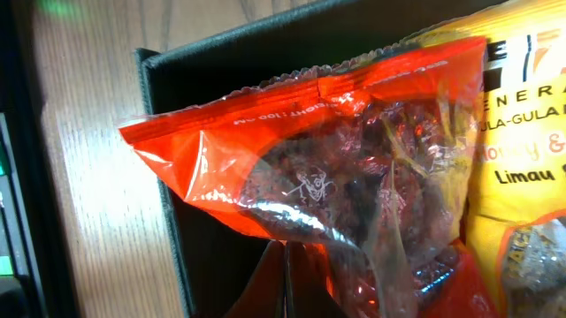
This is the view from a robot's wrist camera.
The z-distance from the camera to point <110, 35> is 18.8 centimetres.
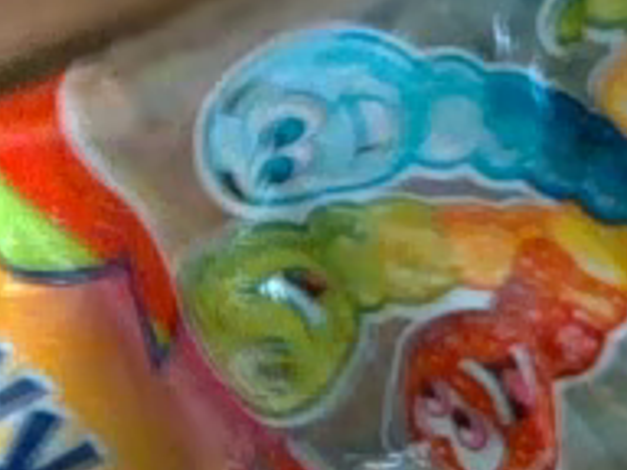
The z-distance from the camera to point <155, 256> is 9.6 centimetres.
